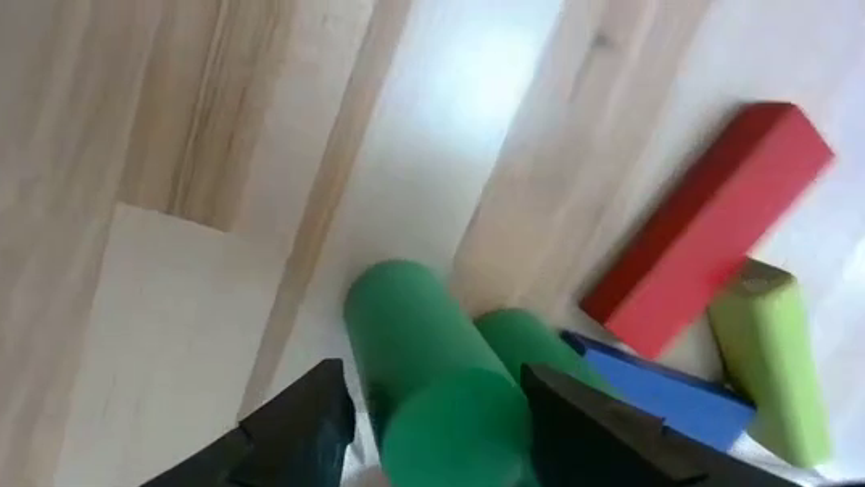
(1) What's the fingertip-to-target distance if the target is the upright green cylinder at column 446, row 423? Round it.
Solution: My estimate: 2 centimeters.
